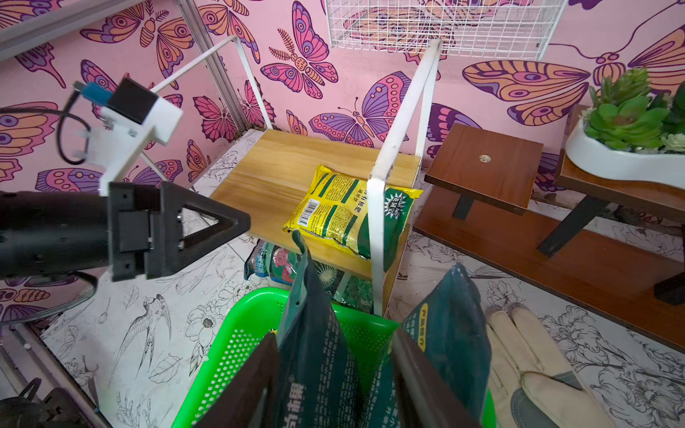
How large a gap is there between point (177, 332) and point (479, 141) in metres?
0.67

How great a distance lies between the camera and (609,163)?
0.841 feet

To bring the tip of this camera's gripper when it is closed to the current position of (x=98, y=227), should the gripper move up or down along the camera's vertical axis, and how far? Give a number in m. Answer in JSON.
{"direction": "up", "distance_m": 0.040}

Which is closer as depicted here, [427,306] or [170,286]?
[427,306]

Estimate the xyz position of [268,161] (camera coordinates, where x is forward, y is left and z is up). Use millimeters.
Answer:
(409, 116, 78)

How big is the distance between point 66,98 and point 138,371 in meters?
0.53

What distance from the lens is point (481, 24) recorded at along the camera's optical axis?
408mm

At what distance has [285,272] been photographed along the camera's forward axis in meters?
0.41

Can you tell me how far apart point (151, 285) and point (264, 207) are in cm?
40.2

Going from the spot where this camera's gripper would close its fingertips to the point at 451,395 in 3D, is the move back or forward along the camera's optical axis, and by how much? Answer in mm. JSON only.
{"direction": "back", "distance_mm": 30}

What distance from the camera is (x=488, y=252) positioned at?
0.47 m

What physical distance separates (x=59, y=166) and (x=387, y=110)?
739mm

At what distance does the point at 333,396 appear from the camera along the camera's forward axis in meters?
0.18

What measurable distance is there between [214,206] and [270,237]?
11.6 cm

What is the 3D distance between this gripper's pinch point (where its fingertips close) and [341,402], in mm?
140

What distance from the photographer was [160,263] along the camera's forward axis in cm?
17.7

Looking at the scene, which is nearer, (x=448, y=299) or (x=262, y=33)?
(x=448, y=299)

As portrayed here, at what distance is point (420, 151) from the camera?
0.36 m

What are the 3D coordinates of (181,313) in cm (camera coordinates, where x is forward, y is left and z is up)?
(49.6, 32.0, -20.0)

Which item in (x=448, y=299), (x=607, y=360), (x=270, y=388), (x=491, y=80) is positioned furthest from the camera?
(x=491, y=80)

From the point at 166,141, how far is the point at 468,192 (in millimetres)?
395

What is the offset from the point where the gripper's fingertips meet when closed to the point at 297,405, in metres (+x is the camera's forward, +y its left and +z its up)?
(0.046, 0.024, -0.057)

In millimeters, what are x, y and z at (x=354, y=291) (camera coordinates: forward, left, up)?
(387, -29, -122)

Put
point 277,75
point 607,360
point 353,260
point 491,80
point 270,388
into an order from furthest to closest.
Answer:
point 277,75 > point 491,80 > point 607,360 > point 353,260 > point 270,388

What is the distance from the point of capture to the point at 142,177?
26.03 inches

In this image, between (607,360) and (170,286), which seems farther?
(170,286)

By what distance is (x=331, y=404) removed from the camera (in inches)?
7.08
